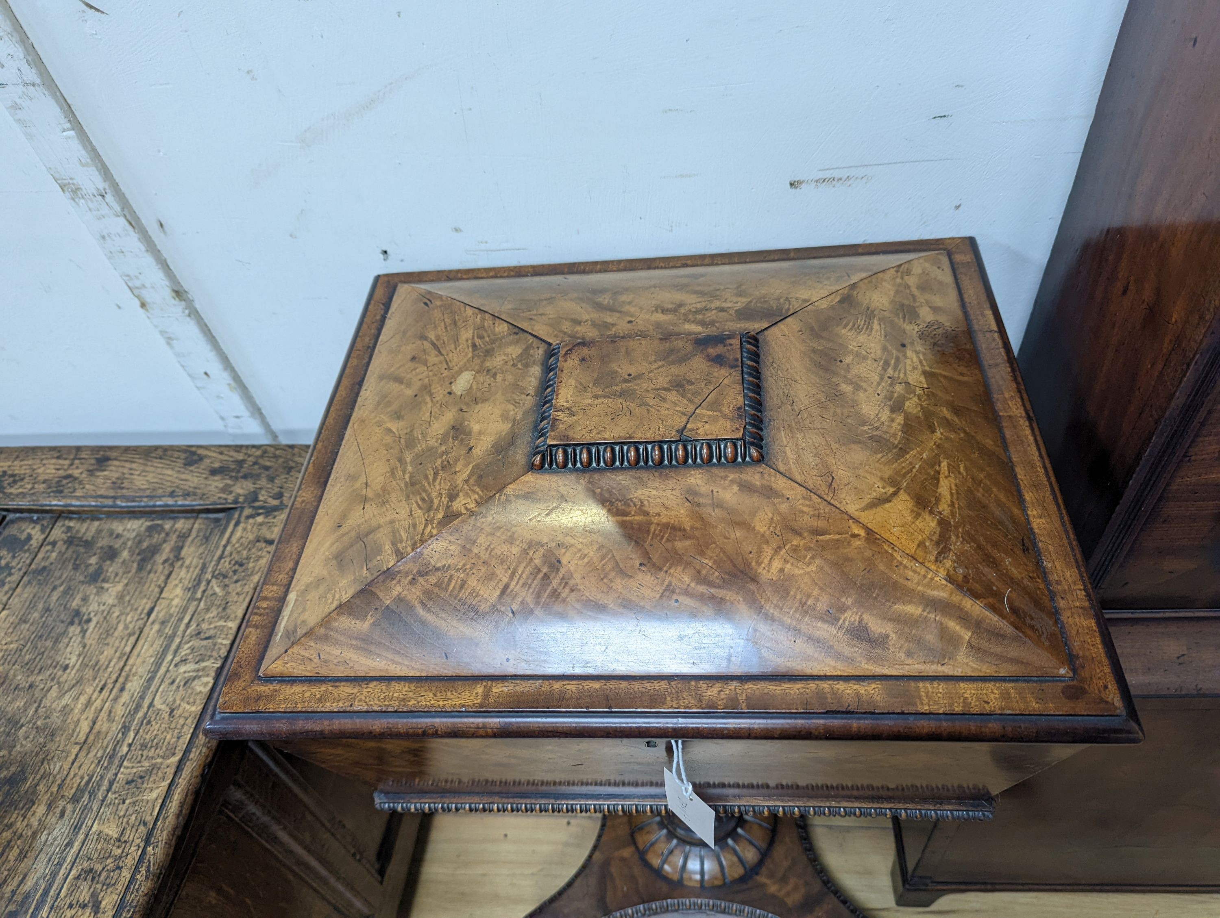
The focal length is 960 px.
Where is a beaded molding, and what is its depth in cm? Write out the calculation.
Pixel: (654, 448)
Endpoints: (534, 448), (761, 418)
Span in pixels = √((761 − 534)² + (448 − 418)²) = 229 px
Actual span ≈ 13.0 cm
Distance from the camera = focal length × actual span / span in pixels = 960 × 13.0 / 229 = 54.5 cm
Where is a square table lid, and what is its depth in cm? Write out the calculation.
Pixel: (686, 511)
Endpoints: (290, 518), (1059, 511)
Span in pixels = √((1059 − 290)² + (518 − 511)²) = 769 px
Actual span ≈ 42.2 cm
Distance from the camera = focal length × actual span / span in pixels = 960 × 42.2 / 769 = 52.7 cm
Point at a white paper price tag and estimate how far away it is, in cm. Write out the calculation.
Pixel: (691, 810)
Endpoints: (665, 769), (715, 845)
Span in pixels = √((715 − 665)² + (845 − 769)²) = 91 px
Actual span ≈ 5.3 cm
Distance from the camera = focal length × actual span / span in pixels = 960 × 5.3 / 91 = 55.9 cm
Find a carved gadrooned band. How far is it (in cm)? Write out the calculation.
Pixel: (658, 807)
Endpoints: (375, 802), (990, 812)
Span in pixels = √((990 − 375)² + (812 − 802)²) = 615 px
Actual span ≈ 39.6 cm
Distance from the camera = focal length × actual span / span in pixels = 960 × 39.6 / 615 = 61.8 cm
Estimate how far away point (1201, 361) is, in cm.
50.3
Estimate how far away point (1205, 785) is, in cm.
68.8
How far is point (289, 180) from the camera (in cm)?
74.5
